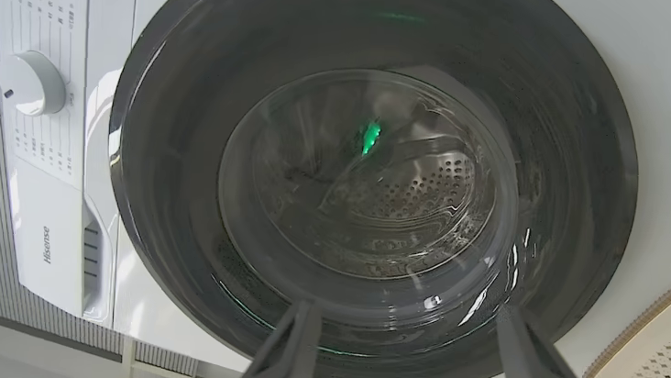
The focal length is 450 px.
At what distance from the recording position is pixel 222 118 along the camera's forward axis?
41.1 cm

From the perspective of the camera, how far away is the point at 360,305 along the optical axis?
0.523 metres

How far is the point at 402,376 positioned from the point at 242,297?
20.7cm

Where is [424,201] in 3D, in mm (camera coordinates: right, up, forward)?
(94, -14, 473)

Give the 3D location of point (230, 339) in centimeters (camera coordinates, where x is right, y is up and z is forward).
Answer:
(-11.9, -17.3, 51.6)

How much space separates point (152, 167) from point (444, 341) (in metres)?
0.344

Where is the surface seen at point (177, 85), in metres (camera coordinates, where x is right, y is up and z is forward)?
(-0.123, 0.079, 0.385)

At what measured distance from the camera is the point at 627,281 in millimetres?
431

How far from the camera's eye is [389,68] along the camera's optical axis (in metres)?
0.359

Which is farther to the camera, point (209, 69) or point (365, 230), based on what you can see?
point (365, 230)

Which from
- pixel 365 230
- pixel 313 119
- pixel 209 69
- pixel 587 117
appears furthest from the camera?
pixel 365 230

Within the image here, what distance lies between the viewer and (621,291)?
0.438m

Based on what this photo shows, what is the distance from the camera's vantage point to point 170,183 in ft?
1.442

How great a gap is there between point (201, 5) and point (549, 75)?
0.250 metres

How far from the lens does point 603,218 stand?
36.1 cm

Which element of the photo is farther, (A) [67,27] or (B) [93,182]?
(B) [93,182]

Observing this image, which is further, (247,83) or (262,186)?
(262,186)

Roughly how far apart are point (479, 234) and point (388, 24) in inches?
9.53

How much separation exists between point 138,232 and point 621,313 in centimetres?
51.3

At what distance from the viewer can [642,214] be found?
1.294ft

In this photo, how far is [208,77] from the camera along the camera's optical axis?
0.380m

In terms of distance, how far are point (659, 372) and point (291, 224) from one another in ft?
1.462

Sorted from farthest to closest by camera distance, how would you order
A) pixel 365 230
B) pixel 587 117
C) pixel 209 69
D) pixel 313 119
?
pixel 365 230 → pixel 313 119 → pixel 209 69 → pixel 587 117
